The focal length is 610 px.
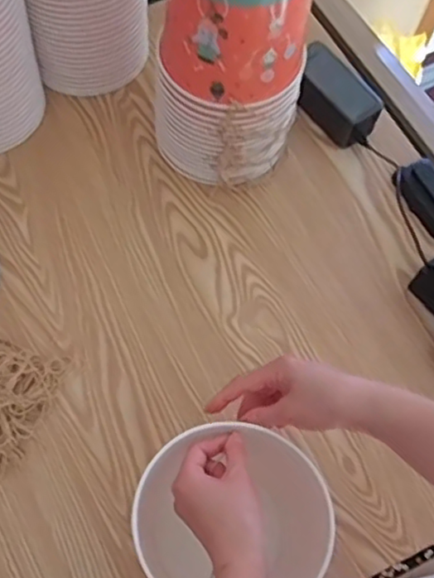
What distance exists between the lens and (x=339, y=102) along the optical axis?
2.641ft

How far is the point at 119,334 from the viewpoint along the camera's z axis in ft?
2.236

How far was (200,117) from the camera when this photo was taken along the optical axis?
0.703m

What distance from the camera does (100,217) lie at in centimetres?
75.3

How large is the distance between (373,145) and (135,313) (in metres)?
0.379

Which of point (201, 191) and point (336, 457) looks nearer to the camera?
point (336, 457)

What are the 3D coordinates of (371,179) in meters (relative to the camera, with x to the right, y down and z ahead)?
(0.188, -0.129, 0.816)

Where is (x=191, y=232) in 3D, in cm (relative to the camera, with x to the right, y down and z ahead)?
(-3.4, -6.3, 75.6)

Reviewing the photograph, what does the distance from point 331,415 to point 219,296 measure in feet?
0.893

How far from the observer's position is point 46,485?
0.596m

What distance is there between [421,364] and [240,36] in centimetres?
39.1

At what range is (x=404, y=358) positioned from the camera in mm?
704

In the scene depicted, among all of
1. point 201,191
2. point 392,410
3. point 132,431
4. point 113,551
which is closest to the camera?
point 392,410

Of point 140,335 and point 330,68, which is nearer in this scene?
point 140,335

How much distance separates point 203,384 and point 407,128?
1.466ft

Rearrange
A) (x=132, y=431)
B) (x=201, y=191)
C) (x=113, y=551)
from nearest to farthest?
(x=113, y=551)
(x=132, y=431)
(x=201, y=191)

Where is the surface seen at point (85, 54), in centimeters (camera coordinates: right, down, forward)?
(-16.8, -28.4, 79.2)

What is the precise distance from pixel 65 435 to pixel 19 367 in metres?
0.088

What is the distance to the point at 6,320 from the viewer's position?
672mm

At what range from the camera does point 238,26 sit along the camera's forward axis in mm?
609

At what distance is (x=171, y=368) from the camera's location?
26.39 inches

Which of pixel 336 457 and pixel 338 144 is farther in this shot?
pixel 338 144

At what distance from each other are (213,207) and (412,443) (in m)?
0.407
